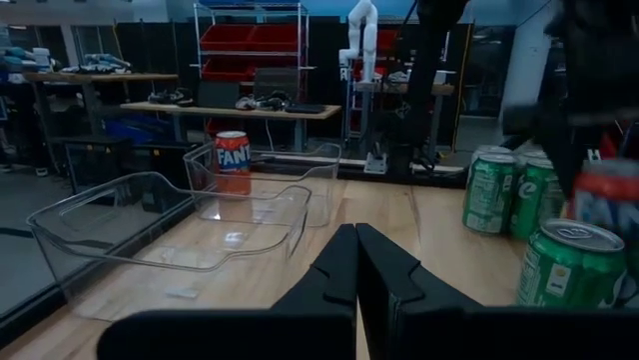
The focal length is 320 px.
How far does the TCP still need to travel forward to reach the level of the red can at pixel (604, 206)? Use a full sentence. The gripper's remaining advance to be level with the red can at pixel (604, 206) is 6.5 inches.
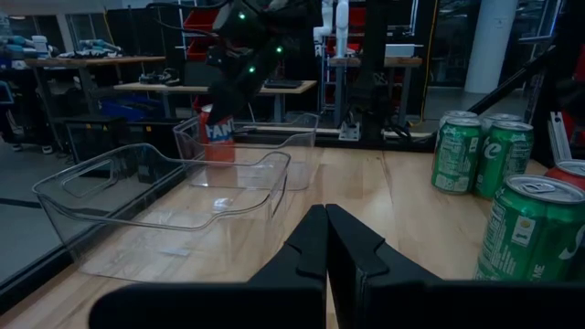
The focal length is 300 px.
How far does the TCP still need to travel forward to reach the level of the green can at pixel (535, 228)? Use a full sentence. The gripper's remaining advance to be level with the green can at pixel (535, 228) is 4.4 inches.
